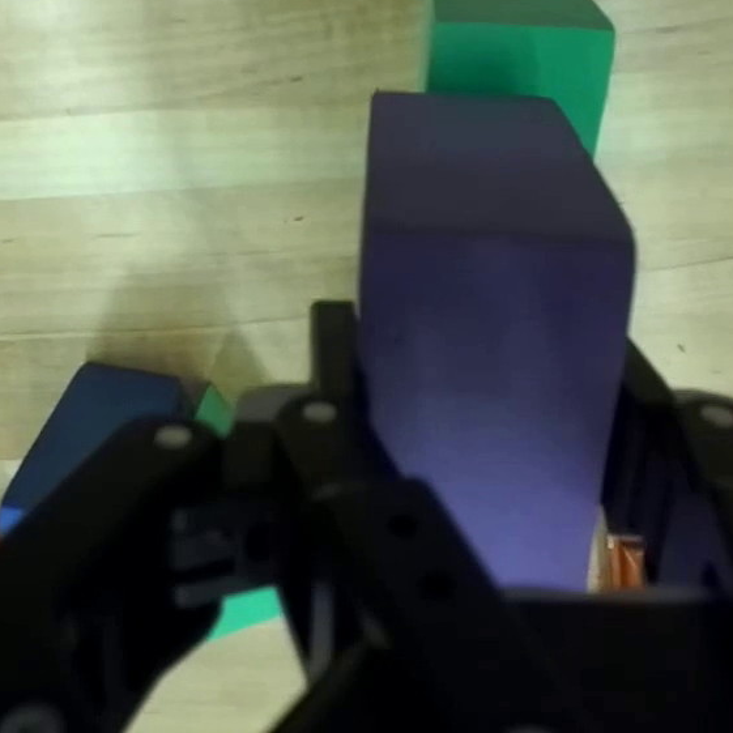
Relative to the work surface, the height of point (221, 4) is 0 centimeters.
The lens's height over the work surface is 27 centimeters.
